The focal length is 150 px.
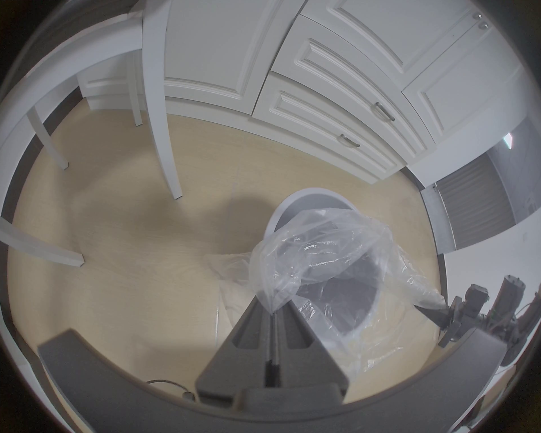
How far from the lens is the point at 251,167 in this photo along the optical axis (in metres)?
0.493

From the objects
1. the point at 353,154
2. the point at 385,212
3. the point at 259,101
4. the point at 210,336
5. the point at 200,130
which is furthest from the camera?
the point at 385,212

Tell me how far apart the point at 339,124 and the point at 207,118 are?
19.96 inches

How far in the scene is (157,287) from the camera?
270 mm

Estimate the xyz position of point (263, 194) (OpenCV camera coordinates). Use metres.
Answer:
(-0.022, -0.070, 0.473)

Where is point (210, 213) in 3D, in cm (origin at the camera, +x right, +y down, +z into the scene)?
(-16.4, -0.8, 38.7)

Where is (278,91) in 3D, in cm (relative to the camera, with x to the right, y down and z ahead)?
(2.5, -39.5, 37.7)

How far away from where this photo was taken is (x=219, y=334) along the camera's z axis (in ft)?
0.924

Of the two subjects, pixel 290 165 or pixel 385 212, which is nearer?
pixel 290 165

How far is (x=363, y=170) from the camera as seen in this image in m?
0.691

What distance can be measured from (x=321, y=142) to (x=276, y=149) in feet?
0.634

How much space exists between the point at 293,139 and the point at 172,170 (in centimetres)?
48.6

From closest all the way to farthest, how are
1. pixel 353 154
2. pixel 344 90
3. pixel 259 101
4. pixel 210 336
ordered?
pixel 210 336
pixel 344 90
pixel 259 101
pixel 353 154

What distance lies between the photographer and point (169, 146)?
210 mm

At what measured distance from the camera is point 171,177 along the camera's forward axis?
281mm

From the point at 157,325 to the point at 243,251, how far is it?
0.943 ft

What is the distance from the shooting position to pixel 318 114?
440mm

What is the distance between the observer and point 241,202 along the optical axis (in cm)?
43.3

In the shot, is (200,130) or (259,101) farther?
(200,130)

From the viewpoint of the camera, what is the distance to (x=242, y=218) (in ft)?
1.372

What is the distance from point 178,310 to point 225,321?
0.374 feet

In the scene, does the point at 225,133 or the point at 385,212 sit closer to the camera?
the point at 225,133

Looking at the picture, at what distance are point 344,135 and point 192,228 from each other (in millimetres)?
629
